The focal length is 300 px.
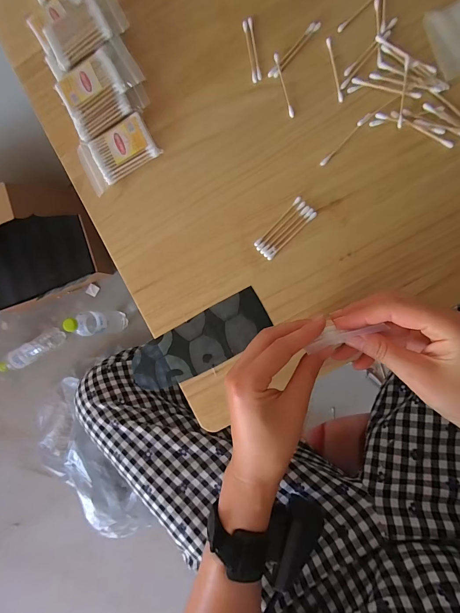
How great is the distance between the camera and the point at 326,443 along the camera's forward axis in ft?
1.350

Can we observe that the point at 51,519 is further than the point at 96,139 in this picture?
Yes

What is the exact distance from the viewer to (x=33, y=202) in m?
0.648

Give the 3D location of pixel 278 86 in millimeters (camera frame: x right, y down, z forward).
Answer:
(54, -246, 336)

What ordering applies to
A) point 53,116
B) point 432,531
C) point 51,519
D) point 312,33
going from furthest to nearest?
1. point 51,519
2. point 53,116
3. point 312,33
4. point 432,531

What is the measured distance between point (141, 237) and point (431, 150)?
0.331 metres

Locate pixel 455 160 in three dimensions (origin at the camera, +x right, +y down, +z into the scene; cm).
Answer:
(23.5, -15.2, 31.2)

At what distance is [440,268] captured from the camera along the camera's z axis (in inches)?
12.37

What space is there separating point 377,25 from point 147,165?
0.947ft

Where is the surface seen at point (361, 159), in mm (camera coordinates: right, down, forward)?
(141, -158, 323)

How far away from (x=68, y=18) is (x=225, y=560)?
0.562 m

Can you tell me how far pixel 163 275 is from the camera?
35.9cm

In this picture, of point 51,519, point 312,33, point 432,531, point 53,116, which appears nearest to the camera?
point 432,531

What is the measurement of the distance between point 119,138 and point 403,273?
351 millimetres

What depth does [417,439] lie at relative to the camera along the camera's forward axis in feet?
1.057

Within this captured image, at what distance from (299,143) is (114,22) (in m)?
0.249

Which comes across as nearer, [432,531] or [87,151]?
[432,531]

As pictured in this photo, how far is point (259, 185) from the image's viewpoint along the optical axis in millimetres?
342

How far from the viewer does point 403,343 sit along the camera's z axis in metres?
0.256

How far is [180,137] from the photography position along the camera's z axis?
35.6 cm

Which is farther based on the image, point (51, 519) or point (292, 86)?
point (51, 519)

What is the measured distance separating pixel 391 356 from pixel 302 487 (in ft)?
0.605

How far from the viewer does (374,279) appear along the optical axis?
12.75 inches
